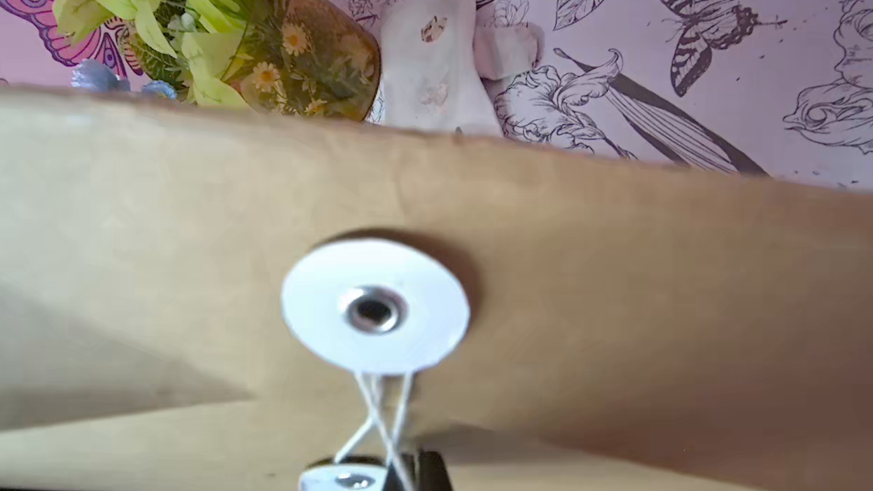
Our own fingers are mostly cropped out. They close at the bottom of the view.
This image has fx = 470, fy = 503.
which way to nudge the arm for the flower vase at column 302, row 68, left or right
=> Left for the flower vase at column 302, row 68.
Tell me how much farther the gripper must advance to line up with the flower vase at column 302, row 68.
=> 42.0 centimeters.
